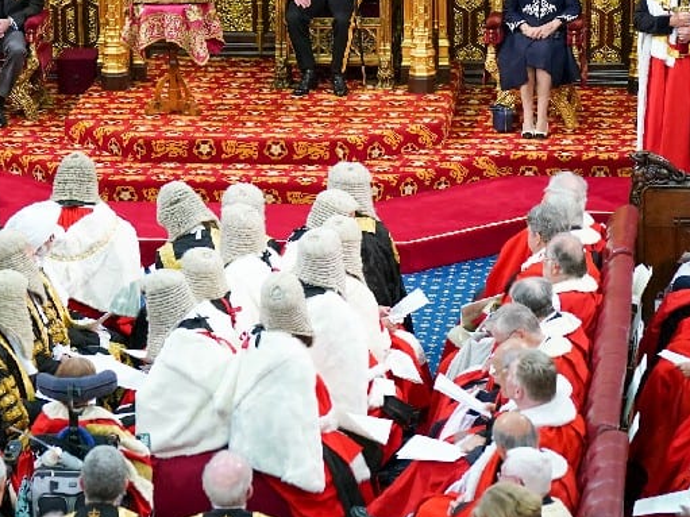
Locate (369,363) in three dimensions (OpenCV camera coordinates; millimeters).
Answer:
(109, 475, 10200)

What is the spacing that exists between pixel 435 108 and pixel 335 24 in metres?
0.95

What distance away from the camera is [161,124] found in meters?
15.1

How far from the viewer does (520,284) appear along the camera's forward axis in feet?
31.4

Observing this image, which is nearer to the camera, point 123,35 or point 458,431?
point 458,431

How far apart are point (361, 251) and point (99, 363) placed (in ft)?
5.35

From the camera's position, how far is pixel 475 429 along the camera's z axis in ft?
29.9

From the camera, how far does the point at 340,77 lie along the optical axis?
15.8 m

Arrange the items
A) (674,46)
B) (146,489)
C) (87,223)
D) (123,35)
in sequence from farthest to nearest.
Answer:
(123,35), (674,46), (87,223), (146,489)

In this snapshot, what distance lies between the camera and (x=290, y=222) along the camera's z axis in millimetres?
13947

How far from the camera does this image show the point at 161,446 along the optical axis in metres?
9.17

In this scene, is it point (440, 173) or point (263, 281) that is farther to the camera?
point (440, 173)

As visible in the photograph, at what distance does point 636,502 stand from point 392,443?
217 cm

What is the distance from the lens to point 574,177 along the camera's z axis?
10.9 metres

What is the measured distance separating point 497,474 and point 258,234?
278cm

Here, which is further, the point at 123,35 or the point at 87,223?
the point at 123,35

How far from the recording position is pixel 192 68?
661 inches

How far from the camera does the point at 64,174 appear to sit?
36.5 ft

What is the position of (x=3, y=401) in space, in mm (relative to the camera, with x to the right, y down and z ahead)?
(-1404, 589, 9208)

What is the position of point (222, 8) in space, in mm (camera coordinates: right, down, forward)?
(-940, -1914, 17187)

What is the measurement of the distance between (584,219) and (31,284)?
2.69 m

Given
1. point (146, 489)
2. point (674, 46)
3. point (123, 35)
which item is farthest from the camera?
point (123, 35)

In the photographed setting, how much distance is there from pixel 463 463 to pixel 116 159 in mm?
6354
